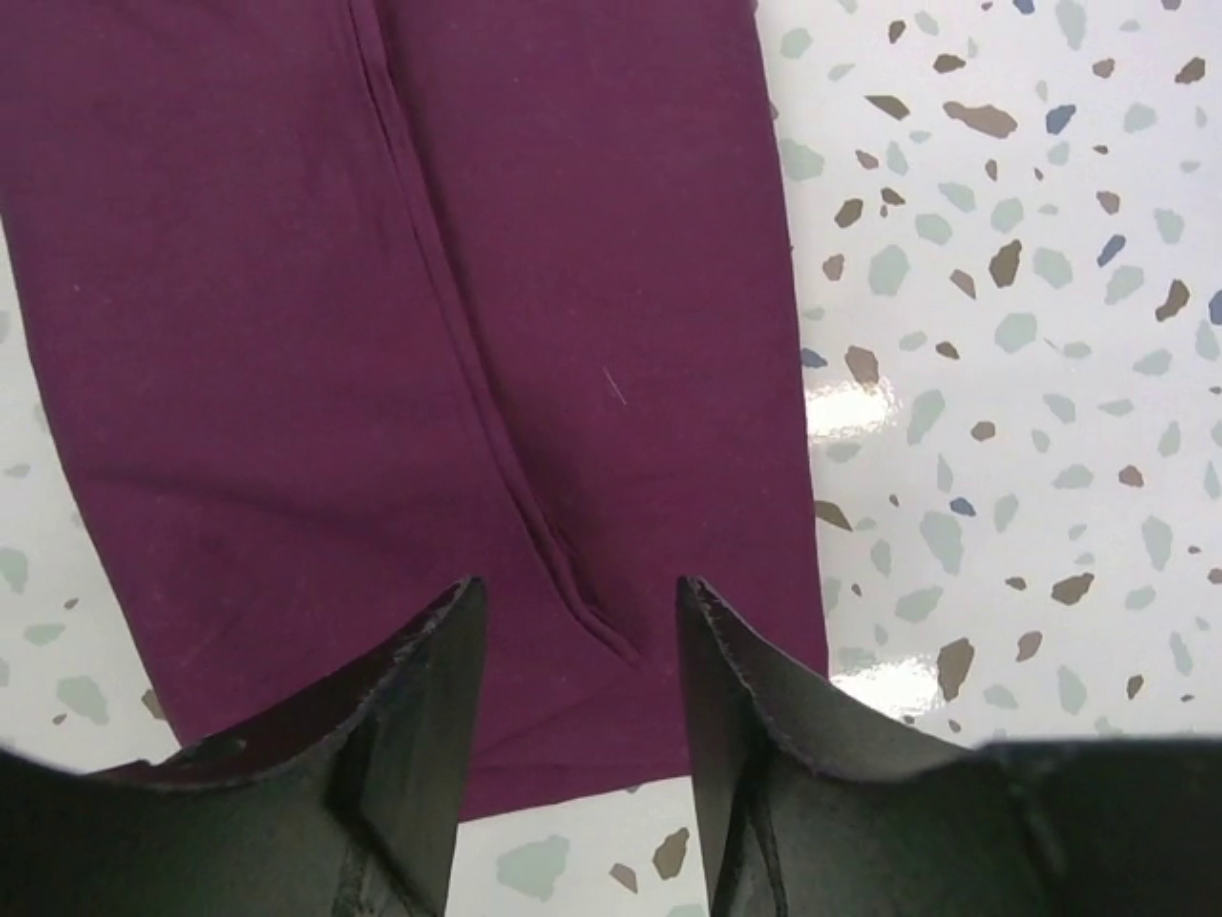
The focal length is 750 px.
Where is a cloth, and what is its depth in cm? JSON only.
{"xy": [405, 291], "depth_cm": 25.0}
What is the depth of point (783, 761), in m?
0.065
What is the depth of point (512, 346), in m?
0.258
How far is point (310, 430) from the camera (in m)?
0.241
